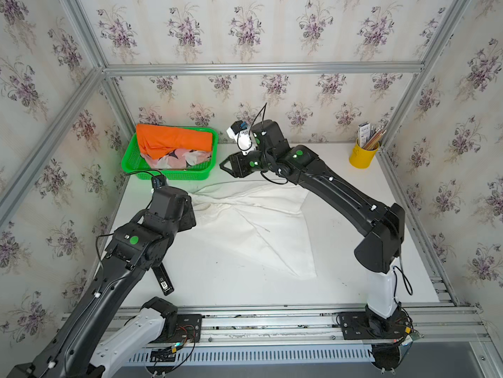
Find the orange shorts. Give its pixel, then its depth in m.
(154, 141), 1.100 m
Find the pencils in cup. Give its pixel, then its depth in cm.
(369, 136), 108.8 cm
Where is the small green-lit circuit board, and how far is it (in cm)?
(157, 355), 71.9 cm
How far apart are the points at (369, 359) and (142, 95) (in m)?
1.198
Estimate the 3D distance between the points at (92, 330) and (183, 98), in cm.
88.8
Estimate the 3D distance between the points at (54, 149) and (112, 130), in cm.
38.1
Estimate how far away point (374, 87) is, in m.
1.071
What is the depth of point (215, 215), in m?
0.962
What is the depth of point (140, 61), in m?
0.972
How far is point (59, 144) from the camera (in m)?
0.723
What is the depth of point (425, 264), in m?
0.880
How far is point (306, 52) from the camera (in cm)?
95.8
